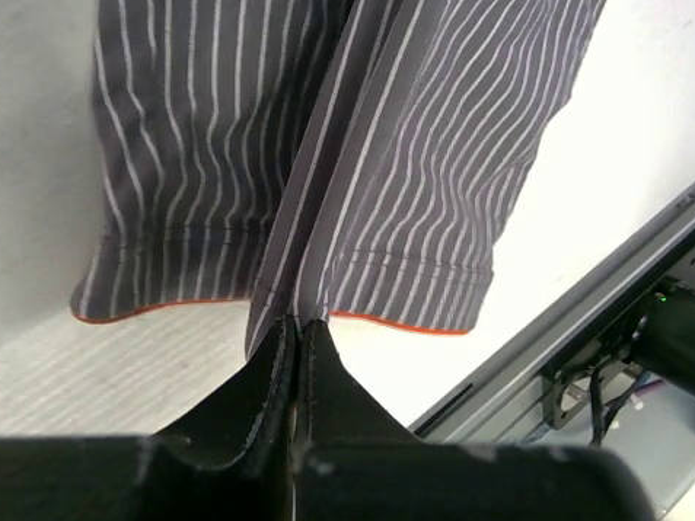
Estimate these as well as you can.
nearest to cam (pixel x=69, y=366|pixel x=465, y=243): Pixel x=69, y=366
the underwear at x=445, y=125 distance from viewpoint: 8 inches
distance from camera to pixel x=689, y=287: 16 inches
